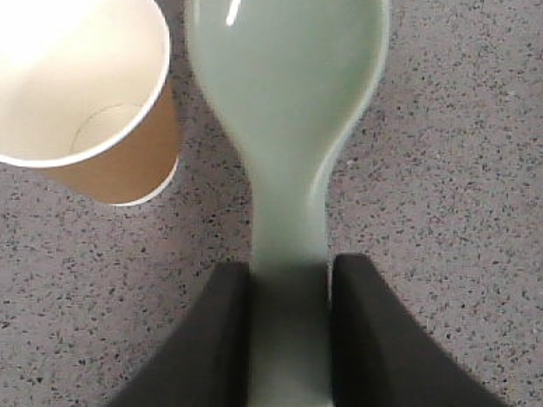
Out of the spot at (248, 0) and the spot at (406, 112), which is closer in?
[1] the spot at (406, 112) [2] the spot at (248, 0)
2
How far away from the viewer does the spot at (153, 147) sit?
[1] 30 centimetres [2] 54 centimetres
1
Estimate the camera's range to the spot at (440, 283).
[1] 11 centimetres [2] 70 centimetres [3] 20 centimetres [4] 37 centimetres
4
